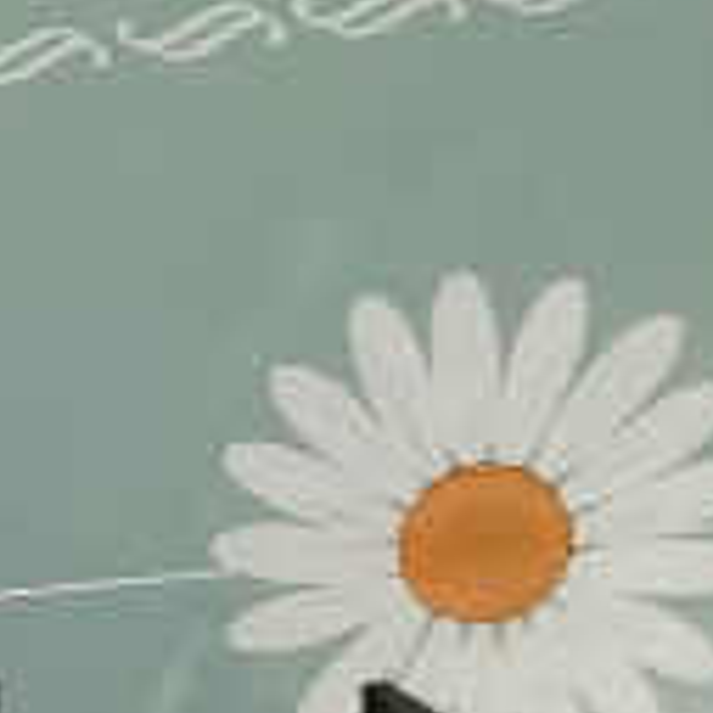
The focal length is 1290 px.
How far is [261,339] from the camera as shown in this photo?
0.907ft

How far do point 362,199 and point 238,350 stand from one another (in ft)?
0.133

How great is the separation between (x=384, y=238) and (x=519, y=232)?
0.028 m

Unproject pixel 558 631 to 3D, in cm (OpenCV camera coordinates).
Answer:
(4.6, 6.3, 29.7)

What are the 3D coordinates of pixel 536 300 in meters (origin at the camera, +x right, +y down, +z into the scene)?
(0.037, -0.011, 0.280)

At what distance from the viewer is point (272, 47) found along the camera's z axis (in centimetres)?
26.4

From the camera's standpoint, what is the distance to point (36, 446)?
277 millimetres

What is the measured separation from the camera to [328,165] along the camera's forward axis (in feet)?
0.886

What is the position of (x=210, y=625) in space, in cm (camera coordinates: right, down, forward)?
(-3.3, 6.2, 29.0)

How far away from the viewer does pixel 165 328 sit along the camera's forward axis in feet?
0.898

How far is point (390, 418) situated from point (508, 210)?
0.050 metres

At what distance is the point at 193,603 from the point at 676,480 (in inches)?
4.30

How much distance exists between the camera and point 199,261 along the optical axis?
0.891ft

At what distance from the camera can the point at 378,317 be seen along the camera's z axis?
0.911 ft

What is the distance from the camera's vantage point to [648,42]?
0.890 ft

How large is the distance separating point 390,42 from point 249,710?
5.94 inches

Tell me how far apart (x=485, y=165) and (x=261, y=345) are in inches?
2.30

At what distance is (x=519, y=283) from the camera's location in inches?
10.98
